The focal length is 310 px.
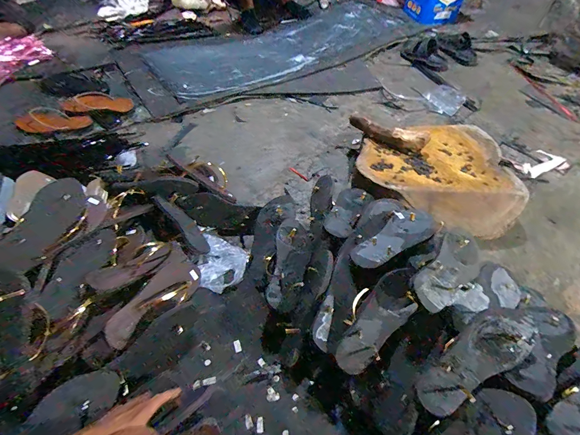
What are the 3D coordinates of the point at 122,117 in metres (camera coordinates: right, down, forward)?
(-0.617, -0.368, 1.137)

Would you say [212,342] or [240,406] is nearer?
[240,406]

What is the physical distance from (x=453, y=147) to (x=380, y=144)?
238 millimetres

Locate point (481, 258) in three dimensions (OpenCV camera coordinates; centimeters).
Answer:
(39.2, 8.3, 63.3)

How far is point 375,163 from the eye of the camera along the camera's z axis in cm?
95.9

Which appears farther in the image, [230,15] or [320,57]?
[230,15]

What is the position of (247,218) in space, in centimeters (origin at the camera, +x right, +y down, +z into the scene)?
(-11.9, 0.4, 86.9)

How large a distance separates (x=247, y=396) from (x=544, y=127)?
1374mm

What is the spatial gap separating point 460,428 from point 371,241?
1.156 feet

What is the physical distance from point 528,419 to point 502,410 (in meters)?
0.034

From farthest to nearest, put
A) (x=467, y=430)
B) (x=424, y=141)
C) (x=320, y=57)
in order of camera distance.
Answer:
(x=320, y=57)
(x=424, y=141)
(x=467, y=430)

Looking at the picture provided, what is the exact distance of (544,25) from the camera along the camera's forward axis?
1393mm

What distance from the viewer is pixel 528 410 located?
48.7 centimetres

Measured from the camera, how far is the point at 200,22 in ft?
5.804

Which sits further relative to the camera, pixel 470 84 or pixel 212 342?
pixel 470 84

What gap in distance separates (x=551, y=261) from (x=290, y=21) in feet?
5.783

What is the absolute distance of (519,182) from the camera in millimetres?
854

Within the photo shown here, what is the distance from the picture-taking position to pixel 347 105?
127.7cm

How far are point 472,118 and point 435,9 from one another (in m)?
0.843

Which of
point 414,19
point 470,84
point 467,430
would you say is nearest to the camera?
point 467,430

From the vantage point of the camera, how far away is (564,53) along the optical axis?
1.345m

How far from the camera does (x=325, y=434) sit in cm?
55.7

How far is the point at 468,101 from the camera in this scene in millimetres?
1280
